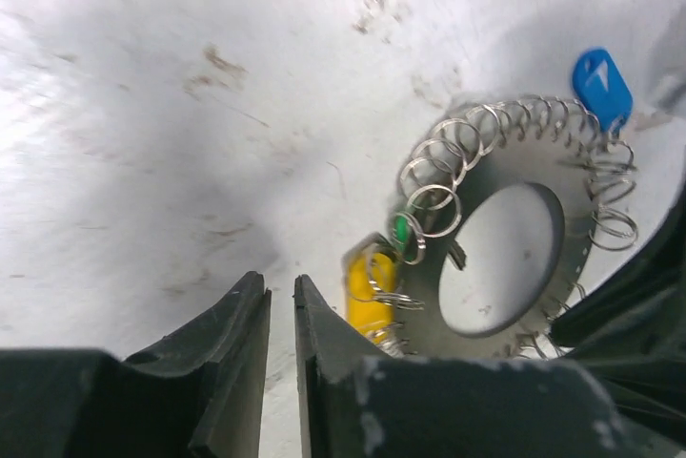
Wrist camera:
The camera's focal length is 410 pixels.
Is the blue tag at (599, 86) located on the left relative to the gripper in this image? no
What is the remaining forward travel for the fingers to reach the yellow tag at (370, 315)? 1.1 cm
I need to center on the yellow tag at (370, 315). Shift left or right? right
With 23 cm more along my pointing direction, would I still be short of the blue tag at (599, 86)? no
